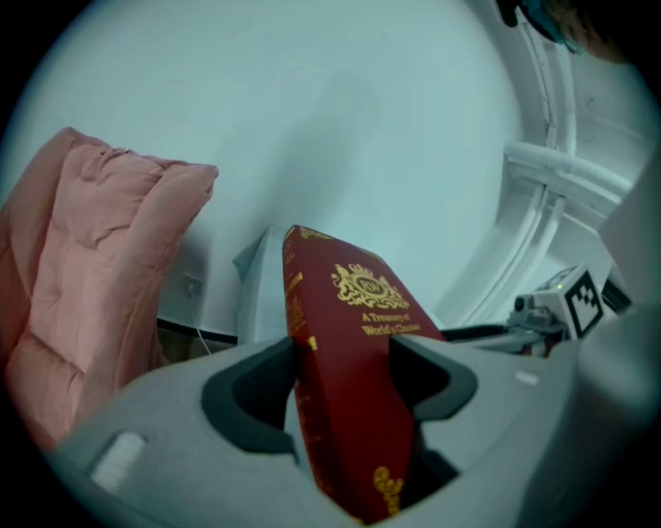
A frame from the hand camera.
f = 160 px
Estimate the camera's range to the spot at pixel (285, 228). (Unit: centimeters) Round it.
~53 cm
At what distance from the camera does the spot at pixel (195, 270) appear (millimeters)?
~474 mm
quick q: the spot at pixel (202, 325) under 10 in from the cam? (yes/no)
no
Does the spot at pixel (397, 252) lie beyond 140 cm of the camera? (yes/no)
no
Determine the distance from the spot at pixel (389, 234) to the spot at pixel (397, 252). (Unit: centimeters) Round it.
~13 cm
